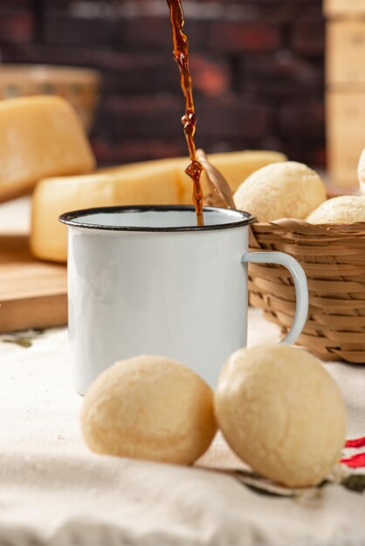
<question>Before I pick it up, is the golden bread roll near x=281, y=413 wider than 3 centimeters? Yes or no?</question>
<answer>Yes</answer>
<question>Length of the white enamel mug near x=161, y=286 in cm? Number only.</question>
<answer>10.3</answer>
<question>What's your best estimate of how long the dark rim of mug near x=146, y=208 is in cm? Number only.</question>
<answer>8.9</answer>
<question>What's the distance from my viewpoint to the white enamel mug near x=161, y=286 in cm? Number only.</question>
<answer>55.6</answer>
